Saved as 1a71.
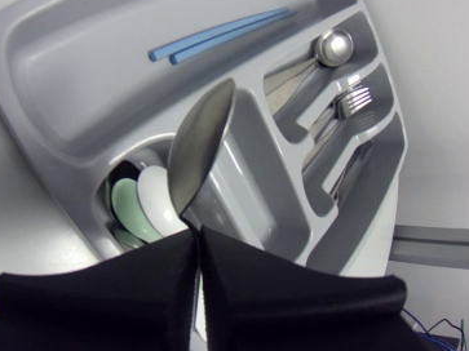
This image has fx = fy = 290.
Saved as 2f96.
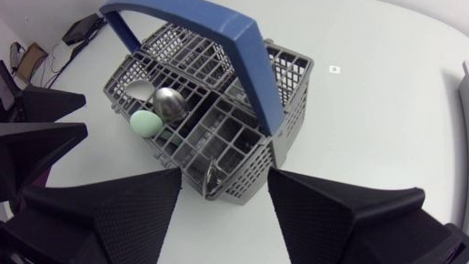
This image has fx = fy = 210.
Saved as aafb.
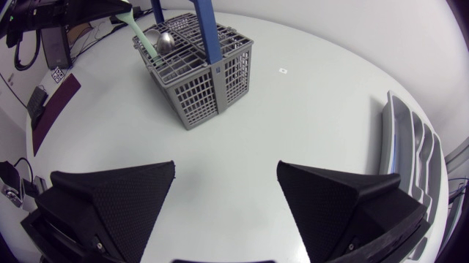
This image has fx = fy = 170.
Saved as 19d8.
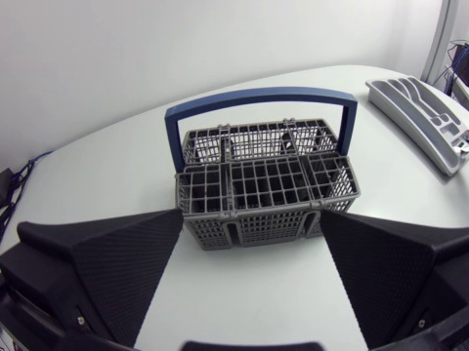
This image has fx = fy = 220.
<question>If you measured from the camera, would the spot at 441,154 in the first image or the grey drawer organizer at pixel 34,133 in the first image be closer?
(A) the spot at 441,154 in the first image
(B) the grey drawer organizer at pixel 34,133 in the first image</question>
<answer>B</answer>
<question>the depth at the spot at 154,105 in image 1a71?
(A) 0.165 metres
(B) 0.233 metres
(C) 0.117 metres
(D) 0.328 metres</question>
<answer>A</answer>
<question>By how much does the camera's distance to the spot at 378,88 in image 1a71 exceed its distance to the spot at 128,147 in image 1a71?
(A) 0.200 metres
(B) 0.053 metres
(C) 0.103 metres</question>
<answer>A</answer>
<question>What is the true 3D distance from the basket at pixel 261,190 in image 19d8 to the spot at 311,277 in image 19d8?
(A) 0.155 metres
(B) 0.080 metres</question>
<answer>A</answer>
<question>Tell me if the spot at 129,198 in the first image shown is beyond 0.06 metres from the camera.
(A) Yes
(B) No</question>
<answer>A</answer>
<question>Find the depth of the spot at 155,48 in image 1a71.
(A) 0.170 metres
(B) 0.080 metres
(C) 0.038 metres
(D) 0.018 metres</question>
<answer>A</answer>
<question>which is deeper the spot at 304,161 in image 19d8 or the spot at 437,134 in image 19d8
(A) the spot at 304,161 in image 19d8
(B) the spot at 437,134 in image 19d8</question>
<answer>B</answer>
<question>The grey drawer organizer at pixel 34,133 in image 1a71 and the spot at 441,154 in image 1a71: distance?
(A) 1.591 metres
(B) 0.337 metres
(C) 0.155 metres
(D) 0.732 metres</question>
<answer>D</answer>
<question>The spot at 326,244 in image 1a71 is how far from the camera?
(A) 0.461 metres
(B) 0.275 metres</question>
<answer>B</answer>
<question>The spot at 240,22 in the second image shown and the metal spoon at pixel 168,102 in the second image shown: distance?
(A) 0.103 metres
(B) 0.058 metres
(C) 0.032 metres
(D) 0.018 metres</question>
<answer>A</answer>
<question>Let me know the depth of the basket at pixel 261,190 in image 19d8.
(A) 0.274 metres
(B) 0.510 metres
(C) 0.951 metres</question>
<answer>A</answer>
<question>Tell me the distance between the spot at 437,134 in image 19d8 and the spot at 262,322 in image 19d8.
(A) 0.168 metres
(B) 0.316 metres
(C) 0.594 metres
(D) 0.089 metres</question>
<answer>C</answer>
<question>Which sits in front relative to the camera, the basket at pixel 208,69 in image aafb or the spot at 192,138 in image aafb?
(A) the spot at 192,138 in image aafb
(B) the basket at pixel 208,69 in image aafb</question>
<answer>B</answer>
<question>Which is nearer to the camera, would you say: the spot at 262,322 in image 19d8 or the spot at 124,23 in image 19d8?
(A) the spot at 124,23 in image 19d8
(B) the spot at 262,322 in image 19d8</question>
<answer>B</answer>
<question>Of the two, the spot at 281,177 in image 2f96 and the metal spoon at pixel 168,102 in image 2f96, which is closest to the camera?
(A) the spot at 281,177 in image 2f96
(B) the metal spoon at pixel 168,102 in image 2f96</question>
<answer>A</answer>
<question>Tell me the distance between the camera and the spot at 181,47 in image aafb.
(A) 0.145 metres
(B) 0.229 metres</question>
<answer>B</answer>
